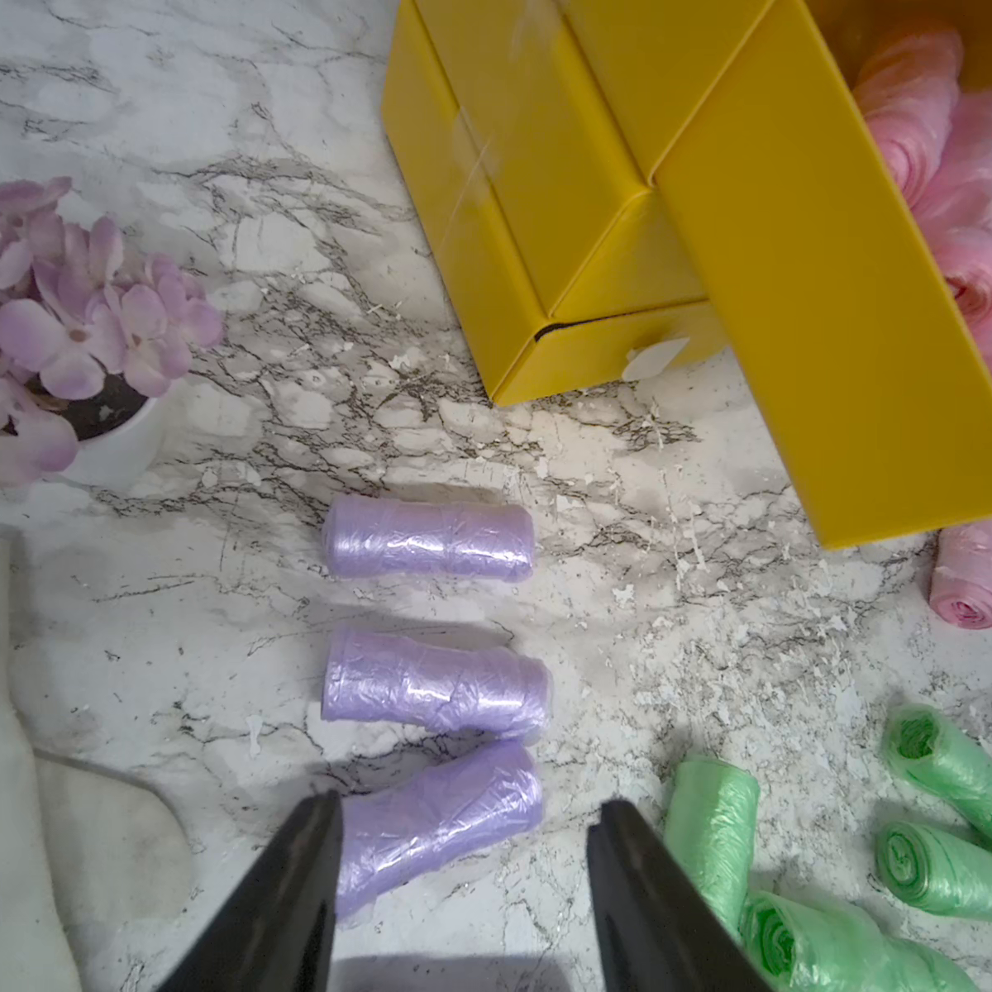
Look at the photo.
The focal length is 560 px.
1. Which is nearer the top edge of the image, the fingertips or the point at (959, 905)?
the fingertips
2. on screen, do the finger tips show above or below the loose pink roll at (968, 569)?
below
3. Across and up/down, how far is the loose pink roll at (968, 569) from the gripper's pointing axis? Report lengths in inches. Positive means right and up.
13.4, -4.6
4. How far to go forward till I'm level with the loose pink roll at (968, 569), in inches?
9.9
